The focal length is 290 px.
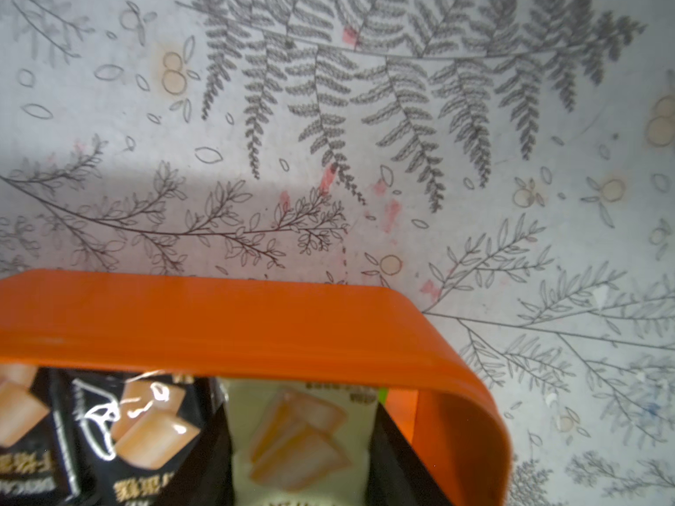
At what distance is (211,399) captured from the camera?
0.311 feet

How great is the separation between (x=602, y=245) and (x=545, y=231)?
24 mm

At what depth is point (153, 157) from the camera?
10.6 cm

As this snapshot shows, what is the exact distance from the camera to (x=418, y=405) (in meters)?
0.134

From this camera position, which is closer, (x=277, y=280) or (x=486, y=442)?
(x=486, y=442)

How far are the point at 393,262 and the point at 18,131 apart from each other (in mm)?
154

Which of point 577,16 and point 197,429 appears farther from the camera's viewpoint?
point 577,16

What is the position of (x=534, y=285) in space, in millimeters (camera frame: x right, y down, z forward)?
(80, 12, 133)

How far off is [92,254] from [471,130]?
15.7 centimetres

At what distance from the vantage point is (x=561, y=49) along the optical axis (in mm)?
116

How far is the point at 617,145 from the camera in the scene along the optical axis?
125mm

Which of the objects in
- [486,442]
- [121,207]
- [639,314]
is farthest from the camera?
[639,314]

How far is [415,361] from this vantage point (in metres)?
0.072

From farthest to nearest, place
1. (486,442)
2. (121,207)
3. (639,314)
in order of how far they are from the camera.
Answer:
(639,314) > (121,207) > (486,442)

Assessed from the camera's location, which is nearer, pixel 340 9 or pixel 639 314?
pixel 340 9

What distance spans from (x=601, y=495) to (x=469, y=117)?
17.7 cm

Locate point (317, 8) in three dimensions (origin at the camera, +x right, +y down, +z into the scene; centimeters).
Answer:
(-0.8, -8.0, 10.3)

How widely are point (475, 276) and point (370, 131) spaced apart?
0.229 feet

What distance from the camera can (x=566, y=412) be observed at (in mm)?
147

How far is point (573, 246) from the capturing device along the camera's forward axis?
0.132 m

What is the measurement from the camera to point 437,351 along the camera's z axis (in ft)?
0.262

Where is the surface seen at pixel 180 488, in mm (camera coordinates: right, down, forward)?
(-33, 45, 58)

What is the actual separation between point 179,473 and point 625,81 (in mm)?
182
